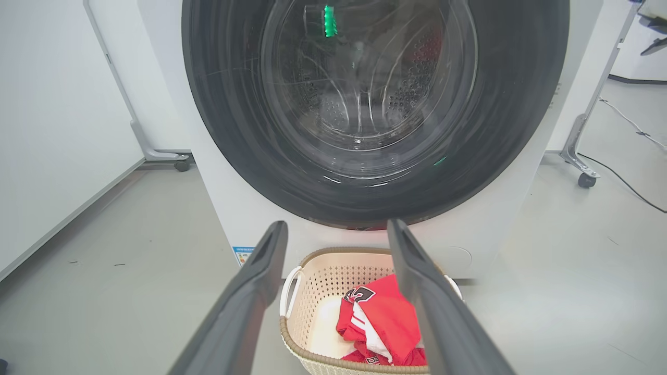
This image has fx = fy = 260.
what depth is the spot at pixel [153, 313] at It's about 19.3 in away.
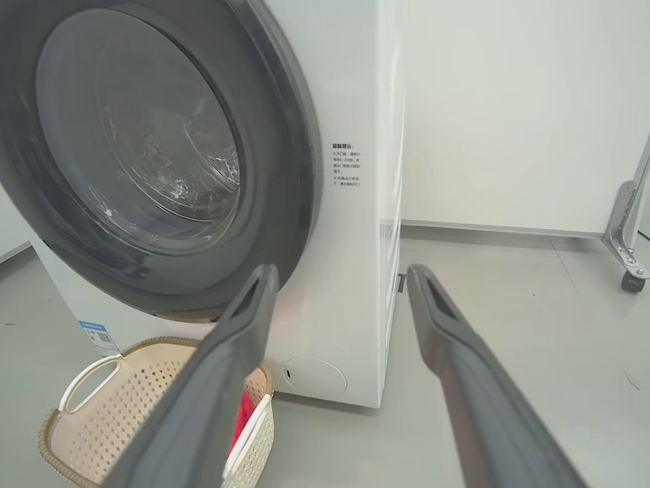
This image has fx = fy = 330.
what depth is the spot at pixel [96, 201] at It's about 19.9 in away.
